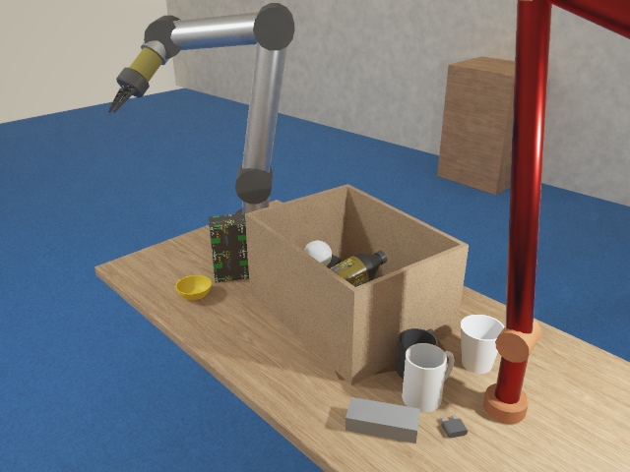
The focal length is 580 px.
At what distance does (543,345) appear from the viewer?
1245 mm

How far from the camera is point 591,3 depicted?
718mm

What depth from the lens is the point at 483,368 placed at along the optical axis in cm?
115.7

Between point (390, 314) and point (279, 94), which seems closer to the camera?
point (390, 314)

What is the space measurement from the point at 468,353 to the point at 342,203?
511 millimetres

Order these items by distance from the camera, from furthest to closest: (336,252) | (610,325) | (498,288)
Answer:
(498,288) > (610,325) > (336,252)

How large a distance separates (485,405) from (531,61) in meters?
0.617

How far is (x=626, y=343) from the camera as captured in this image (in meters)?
2.234

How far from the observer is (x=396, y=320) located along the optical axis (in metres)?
1.140

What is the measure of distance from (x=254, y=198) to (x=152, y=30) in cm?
53.7

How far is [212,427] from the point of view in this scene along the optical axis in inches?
73.44

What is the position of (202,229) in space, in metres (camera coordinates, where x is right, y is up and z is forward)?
(-0.339, 0.019, 1.738)

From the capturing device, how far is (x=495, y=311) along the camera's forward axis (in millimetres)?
1358

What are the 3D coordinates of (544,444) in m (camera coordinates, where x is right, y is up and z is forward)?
(0.399, -0.363, 1.004)

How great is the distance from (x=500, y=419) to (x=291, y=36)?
1.012 metres

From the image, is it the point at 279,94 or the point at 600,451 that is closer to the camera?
the point at 600,451

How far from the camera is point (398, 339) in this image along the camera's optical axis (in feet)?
3.747

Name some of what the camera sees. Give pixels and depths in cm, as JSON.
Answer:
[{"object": "block", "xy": [383, 420], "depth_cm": 101.5}, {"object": "cup", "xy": [477, 349], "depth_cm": 113.0}, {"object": "box", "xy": [228, 247], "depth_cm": 143.5}, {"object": "mug", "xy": [425, 381], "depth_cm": 103.9}]
